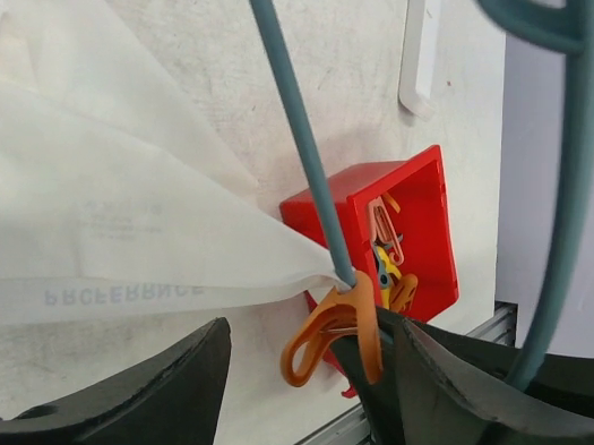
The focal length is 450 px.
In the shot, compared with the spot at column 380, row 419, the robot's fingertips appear higher.
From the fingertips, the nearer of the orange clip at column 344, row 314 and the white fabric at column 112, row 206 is the orange clip.
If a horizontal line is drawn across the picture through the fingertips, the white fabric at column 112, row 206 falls above it.
